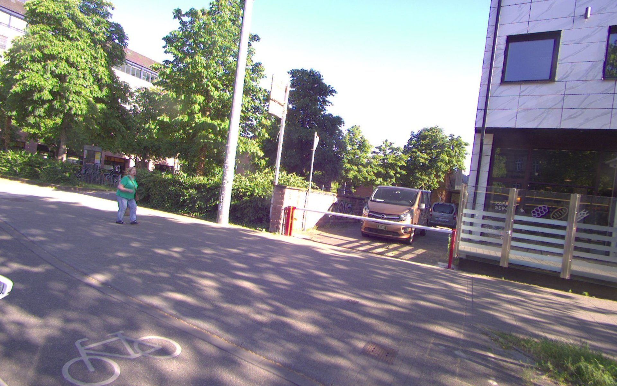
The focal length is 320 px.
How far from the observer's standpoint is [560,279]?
715cm

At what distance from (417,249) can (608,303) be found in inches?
191

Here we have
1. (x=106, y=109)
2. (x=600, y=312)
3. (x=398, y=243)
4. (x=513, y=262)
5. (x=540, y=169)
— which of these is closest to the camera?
(x=600, y=312)

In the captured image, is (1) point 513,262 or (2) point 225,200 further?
(2) point 225,200

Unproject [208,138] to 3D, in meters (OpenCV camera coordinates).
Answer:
(-4.10, -2.45, 12.86)

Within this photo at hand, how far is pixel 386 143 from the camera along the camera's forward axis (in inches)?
1408

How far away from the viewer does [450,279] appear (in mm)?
6927

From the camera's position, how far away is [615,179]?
10.7m

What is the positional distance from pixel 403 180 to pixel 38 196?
36.2 m

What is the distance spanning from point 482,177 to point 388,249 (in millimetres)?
4853

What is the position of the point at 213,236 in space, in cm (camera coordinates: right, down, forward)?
(-268, 93, 885)

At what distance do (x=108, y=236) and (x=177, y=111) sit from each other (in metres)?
8.62

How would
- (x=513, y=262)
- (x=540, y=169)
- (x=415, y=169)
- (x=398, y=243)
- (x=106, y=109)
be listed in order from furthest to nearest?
(x=415, y=169)
(x=106, y=109)
(x=540, y=169)
(x=398, y=243)
(x=513, y=262)

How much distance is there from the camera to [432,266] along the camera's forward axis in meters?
8.23

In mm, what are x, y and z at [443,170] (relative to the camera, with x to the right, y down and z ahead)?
(14531, -3197, 34415)

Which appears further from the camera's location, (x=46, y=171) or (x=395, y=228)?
(x=46, y=171)

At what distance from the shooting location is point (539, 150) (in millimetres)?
11605

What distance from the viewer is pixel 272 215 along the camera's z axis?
35.0 feet

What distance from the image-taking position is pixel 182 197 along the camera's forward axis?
13.2m

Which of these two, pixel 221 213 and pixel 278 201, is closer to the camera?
pixel 278 201

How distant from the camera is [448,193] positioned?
4099cm

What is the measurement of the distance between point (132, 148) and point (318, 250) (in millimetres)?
29520

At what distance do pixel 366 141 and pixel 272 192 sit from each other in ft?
78.4
